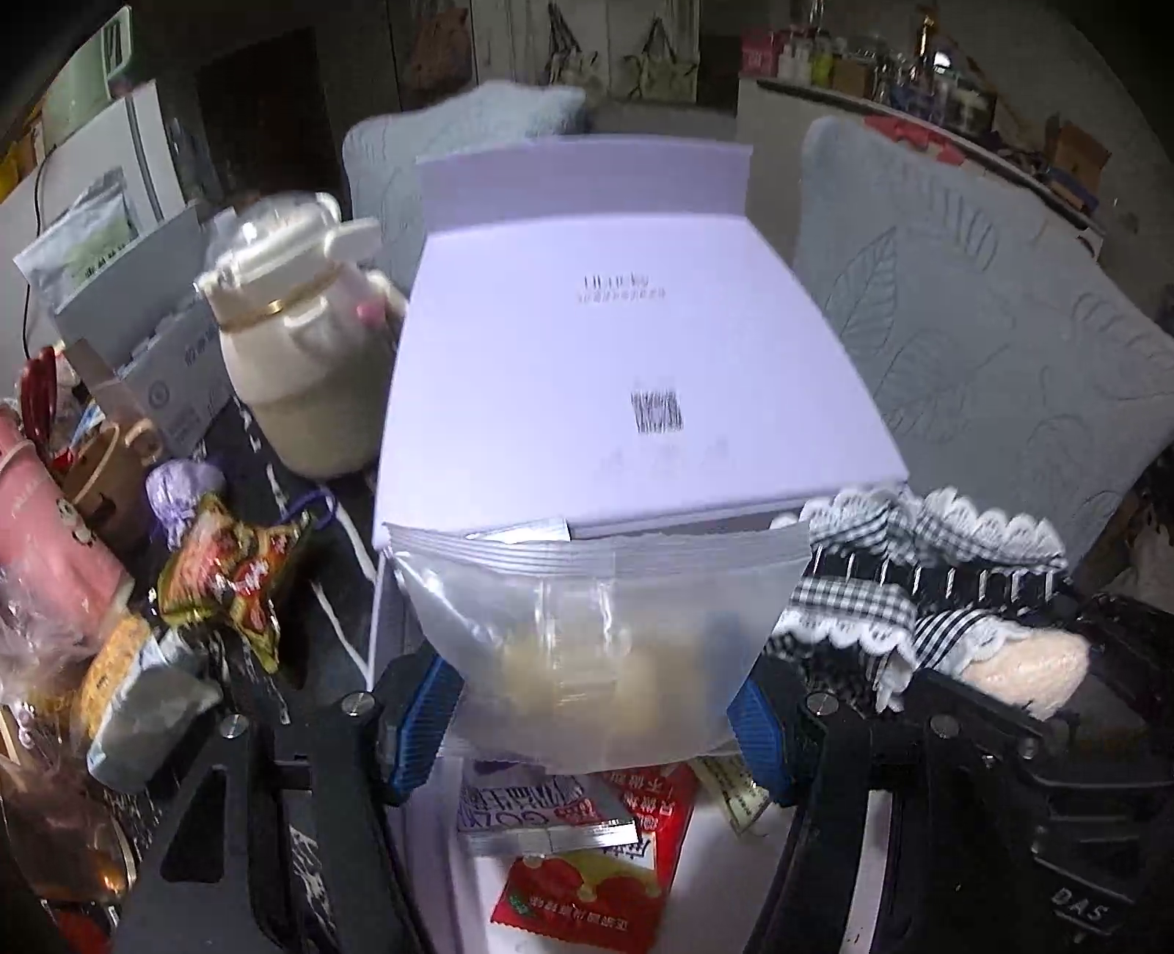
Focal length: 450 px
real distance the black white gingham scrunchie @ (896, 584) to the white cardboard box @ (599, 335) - 15.8 cm
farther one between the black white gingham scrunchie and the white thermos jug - the white thermos jug
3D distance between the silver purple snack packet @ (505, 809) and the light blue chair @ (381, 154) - 63.7 cm
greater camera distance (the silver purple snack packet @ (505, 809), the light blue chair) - the light blue chair
